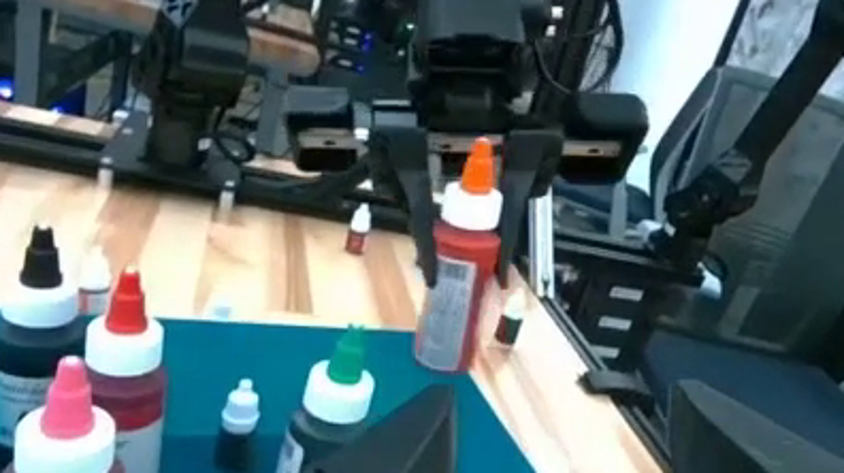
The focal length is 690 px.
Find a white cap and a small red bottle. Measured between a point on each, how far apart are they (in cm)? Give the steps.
White cap: at (241, 403), depth ≈ 35.3 cm
Small red bottle: at (469, 214), depth ≈ 32.5 cm
Difference across the image ≈ 15.1 cm
Depth difference = 35.3 − 32.5 = 2.8 cm
Total distance = √(difference across the image² + depth difference²) = √(15.1² + 2.8²) = 15.4 cm
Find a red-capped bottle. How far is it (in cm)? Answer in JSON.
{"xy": [124, 339], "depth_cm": 27.2}
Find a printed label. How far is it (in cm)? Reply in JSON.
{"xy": [15, 393], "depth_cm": 29.3}
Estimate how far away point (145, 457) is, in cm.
29.3
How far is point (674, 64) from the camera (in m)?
3.720
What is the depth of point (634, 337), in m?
0.980
